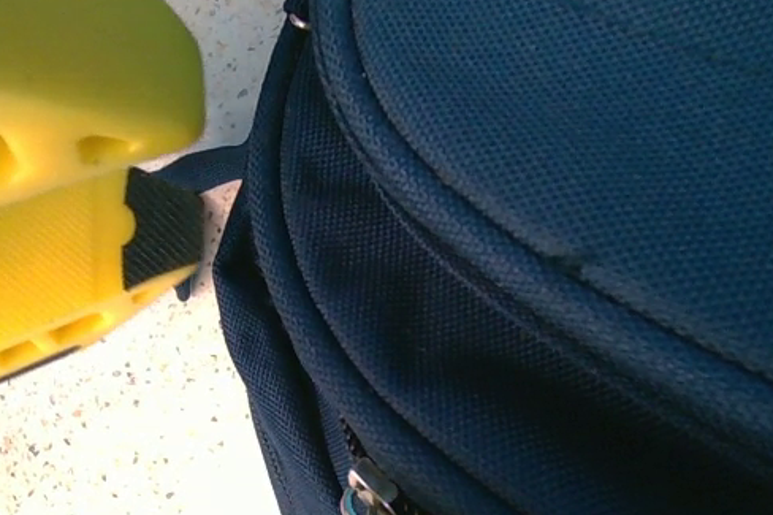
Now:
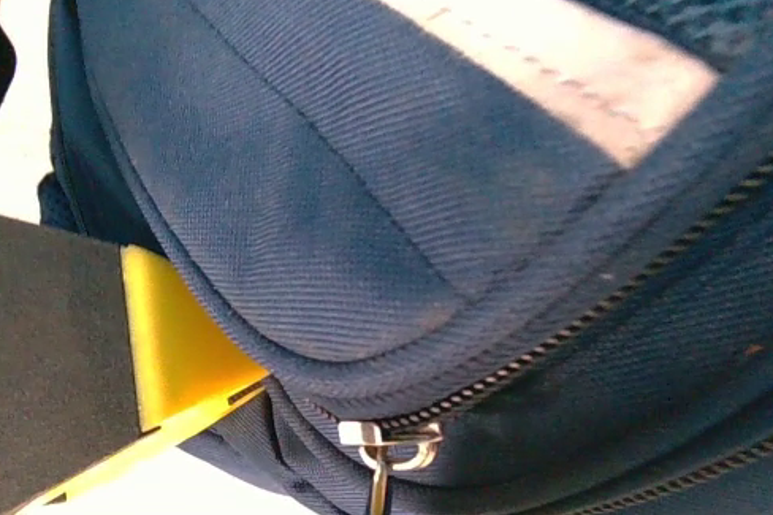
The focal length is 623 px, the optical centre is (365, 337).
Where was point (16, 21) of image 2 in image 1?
out of view
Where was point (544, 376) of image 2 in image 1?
moved
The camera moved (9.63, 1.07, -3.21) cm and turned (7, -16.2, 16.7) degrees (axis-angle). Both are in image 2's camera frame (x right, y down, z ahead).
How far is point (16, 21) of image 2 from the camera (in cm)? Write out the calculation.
Match in image 1: out of view, so can't triangulate
Depth ≈ 35.3 cm
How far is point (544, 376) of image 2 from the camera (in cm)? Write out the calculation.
Match in image 1: it moved, so can't triangulate
Depth ≈ 8.3 cm
